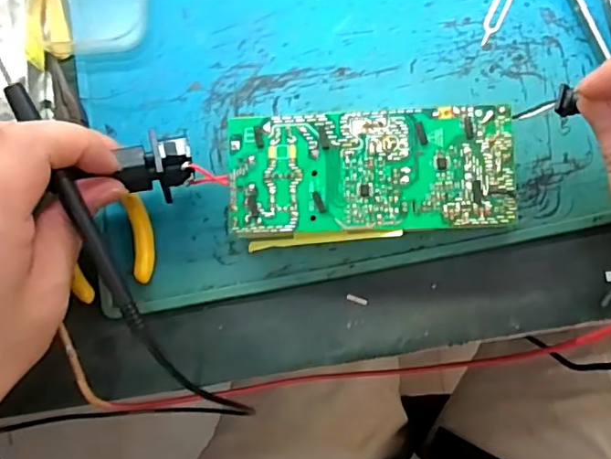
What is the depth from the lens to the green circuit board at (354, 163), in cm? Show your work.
Edge pixels: (229, 177), (514, 165)
True size across the line of sight ~ 13.9 cm
Size in the image = sqrt((514 - 229)**2 + (177 - 165)**2) = 285 px
Focal length ~ 560 px
Distance = focal length * true size / size in the image = 560 * 13.9 / 285 = 27.3 cm
